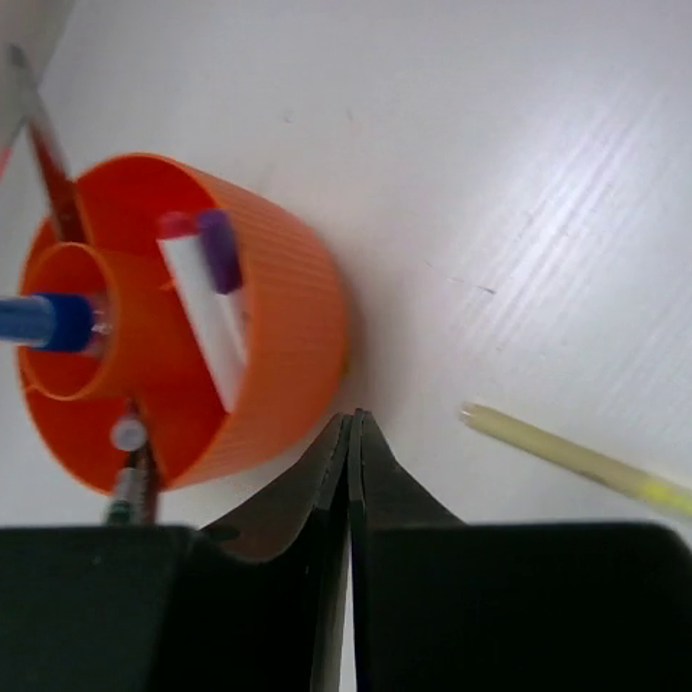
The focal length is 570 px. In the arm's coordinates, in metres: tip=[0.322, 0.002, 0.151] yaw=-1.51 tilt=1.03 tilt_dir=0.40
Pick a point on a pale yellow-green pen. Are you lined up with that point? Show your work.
Pale yellow-green pen: at (675, 500)
Going straight down, the gripper lands at: (503, 407)
Offset right in the image ≈ 0.070 m
Offset up in the image ≈ -0.038 m
Image right, in the arm's axes = (cos(yaw), sin(yaw)) = (cos(-1.51), sin(-1.51)) = (0.061, -0.998)
Image up, in the arm's axes = (-sin(yaw), cos(yaw)) = (0.998, 0.061)
Move = offset right × image right + offset up × image up = 0.070 × (0.061, -0.998) + (-0.038) × (0.998, 0.061) = (-0.034, -0.072) m
Target = tip + move = (0.322, 0.002) + (-0.034, -0.072) = (0.288, -0.070) m
Distance to move = √((-0.034)² + (-0.072)²) = 0.080 m
Lined up (within 0.02 m)? 0.080 ≥ 0.02, so no
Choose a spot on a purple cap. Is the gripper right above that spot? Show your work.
Purple cap: at (216, 234)
Going straight down, the gripper lands at: (503, 407)
Offset right in the image ≈ -0.068 m
Offset up in the image ≈ 0.065 m
Image right, in the arm's axes = (cos(yaw), sin(yaw)) = (cos(-1.51), sin(-1.51)) = (0.061, -0.998)
Image up, in the arm's axes = (-sin(yaw), cos(yaw)) = (0.998, 0.061)
Move = offset right × image right + offset up × image up = -0.068 × (0.061, -0.998) + 0.065 × (0.998, 0.061) = (0.061, 0.072) m
Target = tip + move = (0.322, 0.002) + (0.061, 0.072) = (0.383, 0.074) m
Distance to move = √(0.061² + 0.072²) = 0.094 m
Lined up (within 0.02 m)? 0.094 ≥ 0.02, so no
